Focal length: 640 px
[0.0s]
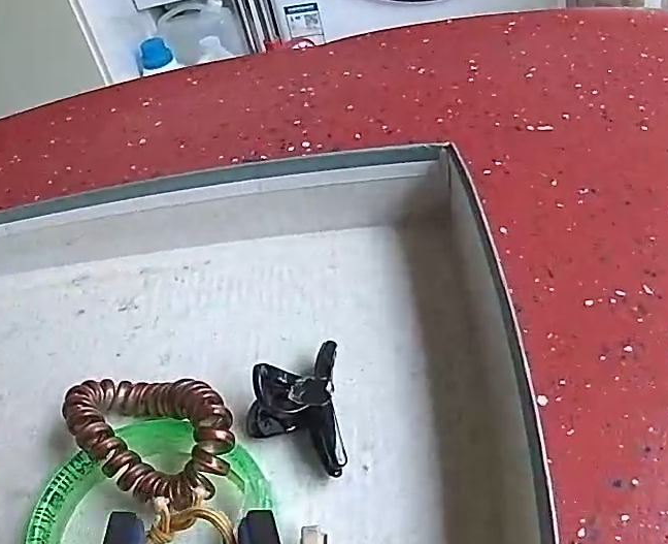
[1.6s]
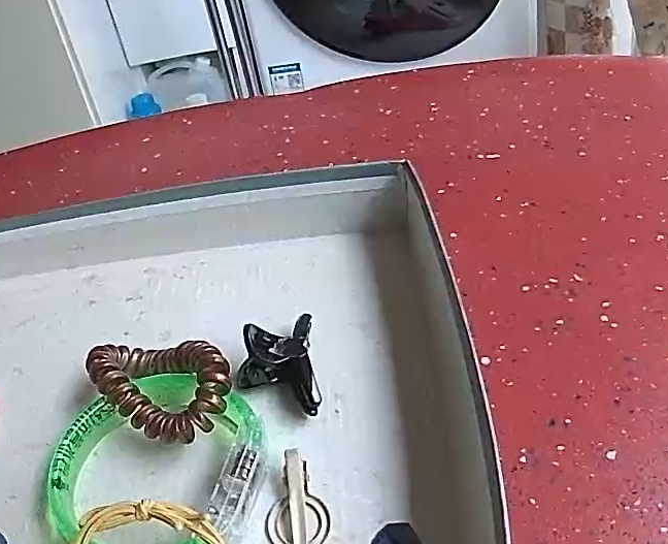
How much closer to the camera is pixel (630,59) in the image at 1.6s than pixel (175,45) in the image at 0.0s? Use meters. 0.739
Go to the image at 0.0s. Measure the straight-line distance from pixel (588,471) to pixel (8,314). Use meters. 0.228
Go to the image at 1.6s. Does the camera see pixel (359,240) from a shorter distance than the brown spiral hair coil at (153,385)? no
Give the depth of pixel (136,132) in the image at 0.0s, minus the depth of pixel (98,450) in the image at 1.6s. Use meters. 0.124
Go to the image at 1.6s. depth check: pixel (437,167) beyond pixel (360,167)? yes
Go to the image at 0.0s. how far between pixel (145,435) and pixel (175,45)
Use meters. 1.150
